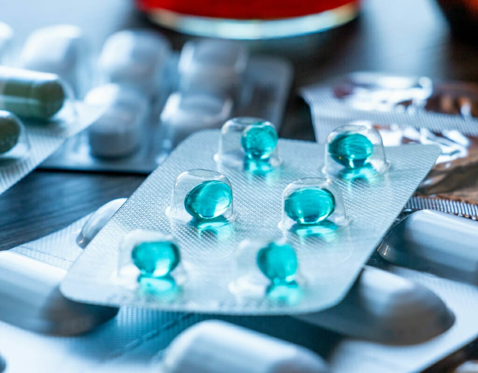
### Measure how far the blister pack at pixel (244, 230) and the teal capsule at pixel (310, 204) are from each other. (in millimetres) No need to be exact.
Approximately 13 millimeters.

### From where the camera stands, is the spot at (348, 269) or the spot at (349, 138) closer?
The spot at (348, 269).

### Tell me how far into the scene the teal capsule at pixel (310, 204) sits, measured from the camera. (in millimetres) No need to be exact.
Approximately 186 millimeters.

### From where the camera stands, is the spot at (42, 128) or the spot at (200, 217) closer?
The spot at (200, 217).

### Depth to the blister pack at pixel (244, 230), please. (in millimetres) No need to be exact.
Approximately 188 millimeters.

